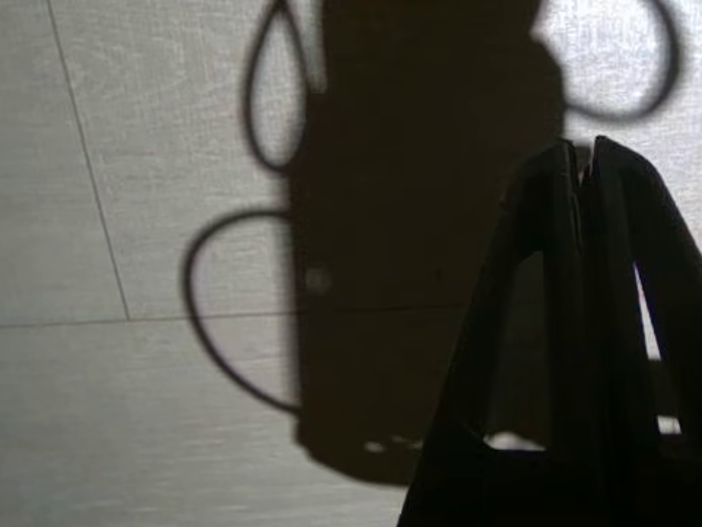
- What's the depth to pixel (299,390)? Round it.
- Depth: 21 inches.
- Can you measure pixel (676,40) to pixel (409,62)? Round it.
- Just about 5 inches.
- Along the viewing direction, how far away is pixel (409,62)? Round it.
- Looks like 17 inches.
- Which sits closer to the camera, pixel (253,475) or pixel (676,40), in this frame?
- Closer: pixel (676,40)
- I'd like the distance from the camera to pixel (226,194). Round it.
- I'd say 19 inches.
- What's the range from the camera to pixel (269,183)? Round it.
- 19 inches, roughly.
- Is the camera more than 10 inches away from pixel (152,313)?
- yep
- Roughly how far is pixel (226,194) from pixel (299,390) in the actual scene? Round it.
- Close to 5 inches.
